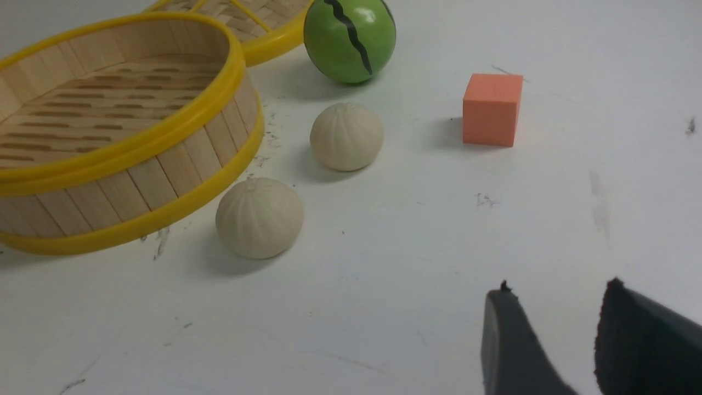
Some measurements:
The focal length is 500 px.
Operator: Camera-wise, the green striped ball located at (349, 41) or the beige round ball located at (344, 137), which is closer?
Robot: the beige round ball
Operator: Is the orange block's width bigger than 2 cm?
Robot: yes
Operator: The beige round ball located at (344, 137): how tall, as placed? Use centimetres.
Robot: around 3.8 cm
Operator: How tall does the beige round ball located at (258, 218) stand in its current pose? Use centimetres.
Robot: around 3.8 cm
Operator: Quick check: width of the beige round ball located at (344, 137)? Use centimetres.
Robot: around 4.9 cm
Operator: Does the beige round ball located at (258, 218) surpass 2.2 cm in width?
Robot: yes
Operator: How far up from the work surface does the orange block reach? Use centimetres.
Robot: around 3.7 cm
